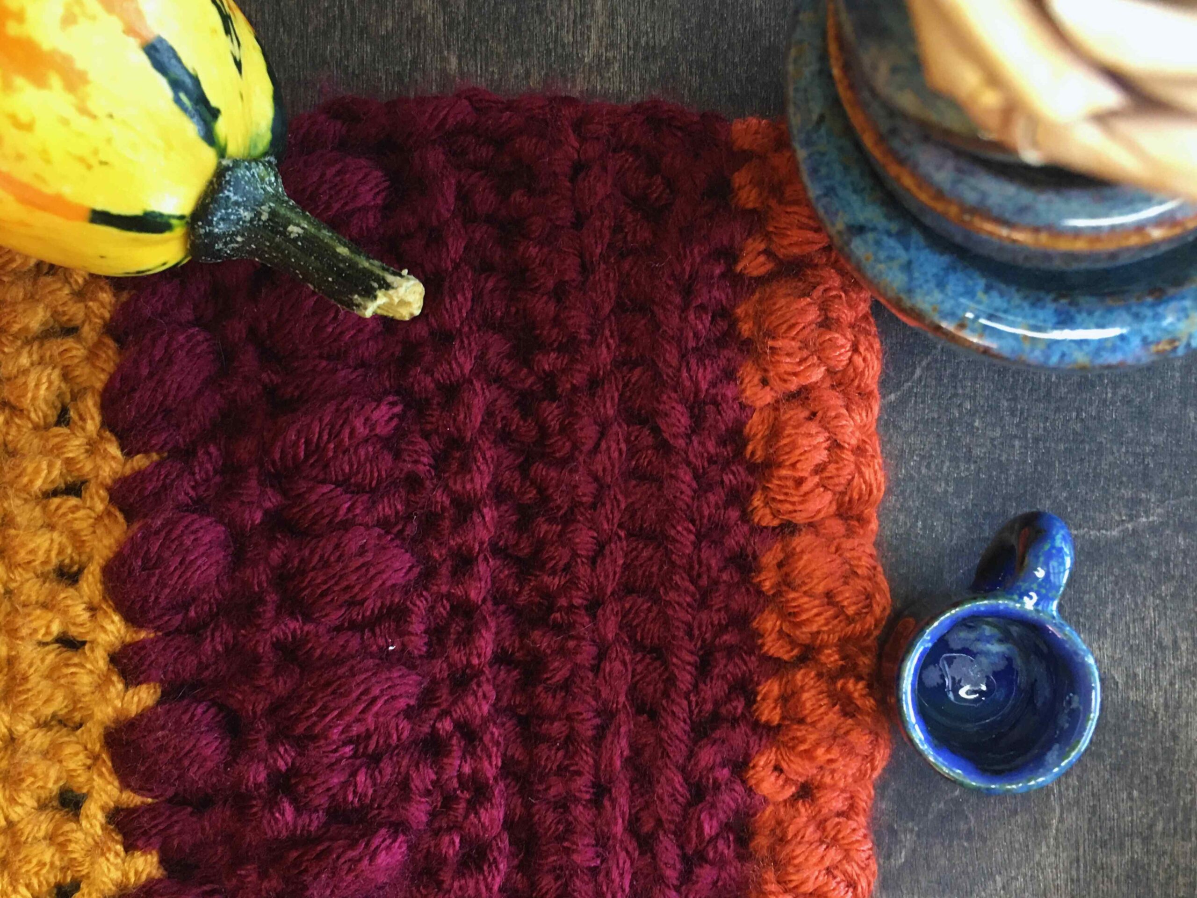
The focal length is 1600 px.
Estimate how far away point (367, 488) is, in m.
0.306
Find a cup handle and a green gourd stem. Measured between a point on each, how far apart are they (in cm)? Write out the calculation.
Cup handle: at (1028, 561), depth ~ 28.9 cm
Green gourd stem: at (293, 241), depth ~ 28.1 cm
Difference across the image ~ 14.3 cm
Depth difference = 28.9 - 28.1 = 0.8 cm
Total distance = sqrt(difference across the image**2 + depth difference**2) = sqrt(14.3**2 + 0.8**2) = 14.3 cm
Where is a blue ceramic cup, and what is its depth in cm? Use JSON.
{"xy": [1002, 669], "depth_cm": 30.0}
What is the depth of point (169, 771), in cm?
30.0
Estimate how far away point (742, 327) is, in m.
0.308
